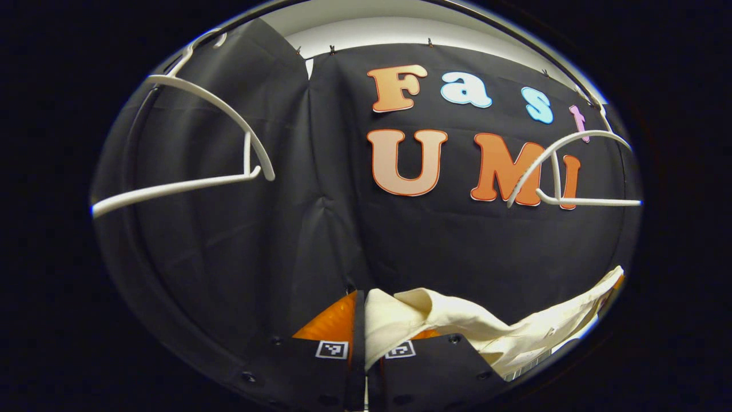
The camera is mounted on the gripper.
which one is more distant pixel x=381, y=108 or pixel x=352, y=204 Pixel x=352, y=204.
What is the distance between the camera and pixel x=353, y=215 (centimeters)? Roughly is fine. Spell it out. Eighty-nine centimetres.
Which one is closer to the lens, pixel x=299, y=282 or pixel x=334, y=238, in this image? Pixel x=299, y=282.
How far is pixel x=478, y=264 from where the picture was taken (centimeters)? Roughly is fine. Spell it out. Sixty-seven centimetres.
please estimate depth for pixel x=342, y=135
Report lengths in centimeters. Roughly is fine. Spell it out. Seventy-eight centimetres.
